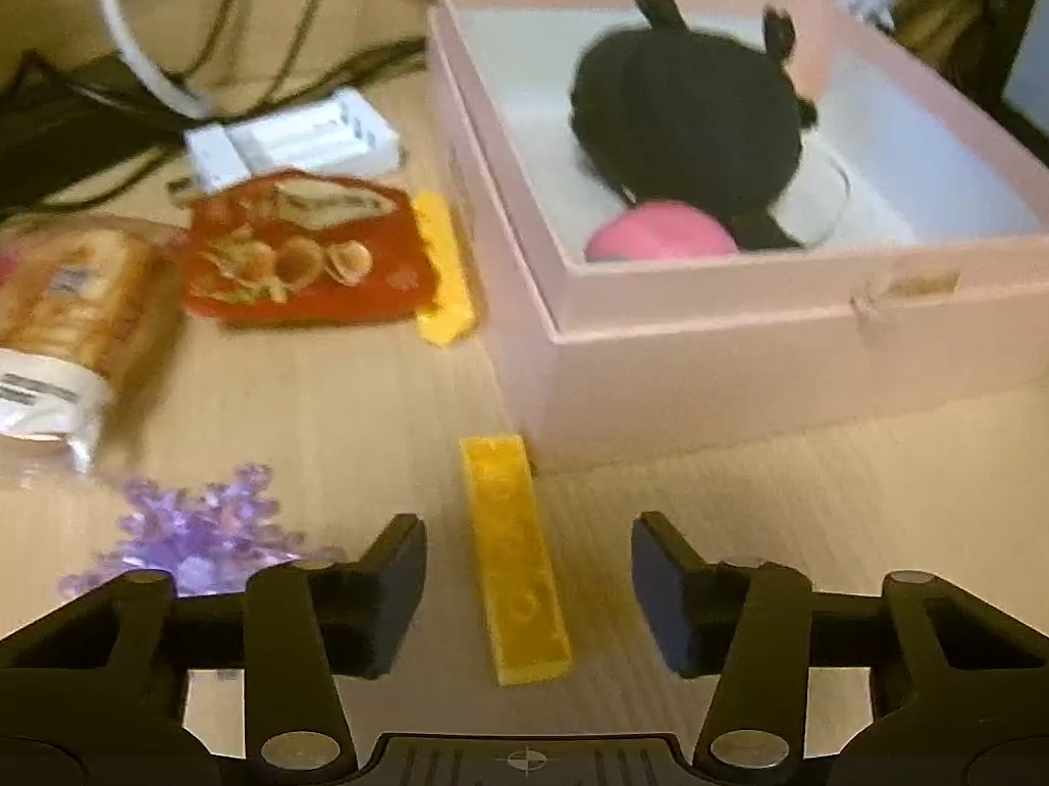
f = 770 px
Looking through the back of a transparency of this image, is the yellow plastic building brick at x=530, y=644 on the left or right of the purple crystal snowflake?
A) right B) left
B)
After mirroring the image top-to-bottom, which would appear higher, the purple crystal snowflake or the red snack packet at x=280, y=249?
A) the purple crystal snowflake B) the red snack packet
A)
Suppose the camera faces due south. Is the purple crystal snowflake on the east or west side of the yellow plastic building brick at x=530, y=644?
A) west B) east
B)
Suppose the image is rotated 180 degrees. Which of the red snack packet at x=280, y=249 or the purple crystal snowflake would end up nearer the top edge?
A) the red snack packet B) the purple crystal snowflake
B)
